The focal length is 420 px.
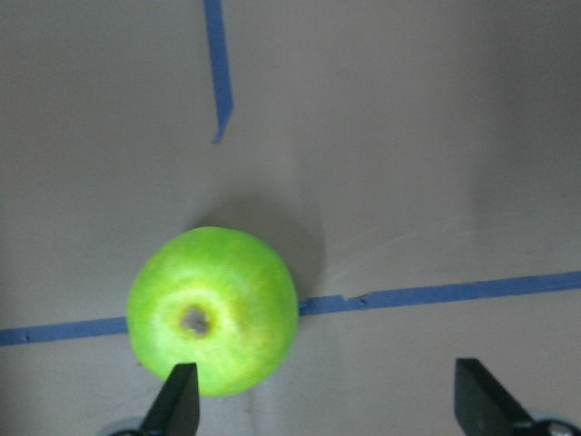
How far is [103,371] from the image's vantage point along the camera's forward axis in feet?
0.827

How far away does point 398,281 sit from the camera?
240mm

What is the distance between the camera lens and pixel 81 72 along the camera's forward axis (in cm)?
24.2

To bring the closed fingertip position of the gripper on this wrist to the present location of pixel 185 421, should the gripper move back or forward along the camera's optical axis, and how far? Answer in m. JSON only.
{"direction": "back", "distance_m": 0.032}

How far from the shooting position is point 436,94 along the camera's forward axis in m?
0.233

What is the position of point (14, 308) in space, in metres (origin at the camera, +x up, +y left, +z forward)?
(-0.054, 0.167, 0.253)

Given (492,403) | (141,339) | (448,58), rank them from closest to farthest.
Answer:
(492,403)
(141,339)
(448,58)

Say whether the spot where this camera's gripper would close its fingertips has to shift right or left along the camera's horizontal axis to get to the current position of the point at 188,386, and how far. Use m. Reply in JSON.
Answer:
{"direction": "left", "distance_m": 0.044}

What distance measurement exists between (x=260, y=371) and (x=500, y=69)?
0.201 m

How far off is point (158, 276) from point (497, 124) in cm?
19.5

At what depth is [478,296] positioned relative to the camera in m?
0.239

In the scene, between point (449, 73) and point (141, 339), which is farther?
point (449, 73)

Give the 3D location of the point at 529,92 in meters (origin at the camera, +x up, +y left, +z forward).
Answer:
(0.069, -0.130, 0.230)

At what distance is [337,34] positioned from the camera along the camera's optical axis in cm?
23.3

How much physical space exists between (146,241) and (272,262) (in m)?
0.088

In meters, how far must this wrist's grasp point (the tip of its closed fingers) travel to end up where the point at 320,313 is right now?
0.084

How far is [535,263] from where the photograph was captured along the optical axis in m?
0.236

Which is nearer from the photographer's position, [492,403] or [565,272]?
[492,403]

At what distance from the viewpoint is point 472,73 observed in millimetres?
231

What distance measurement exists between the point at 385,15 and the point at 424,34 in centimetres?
2.4

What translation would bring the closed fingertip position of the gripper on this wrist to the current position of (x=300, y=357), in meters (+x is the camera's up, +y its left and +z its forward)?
(-0.024, 0.007, 0.086)

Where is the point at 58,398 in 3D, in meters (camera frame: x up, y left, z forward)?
(-0.109, 0.142, 0.255)

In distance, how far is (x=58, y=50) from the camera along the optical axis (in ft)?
0.792

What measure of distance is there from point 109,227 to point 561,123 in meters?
0.261

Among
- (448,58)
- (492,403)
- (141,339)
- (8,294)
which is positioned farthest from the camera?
(8,294)

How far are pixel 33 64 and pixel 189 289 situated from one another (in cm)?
16.9

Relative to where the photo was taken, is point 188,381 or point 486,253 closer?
point 188,381
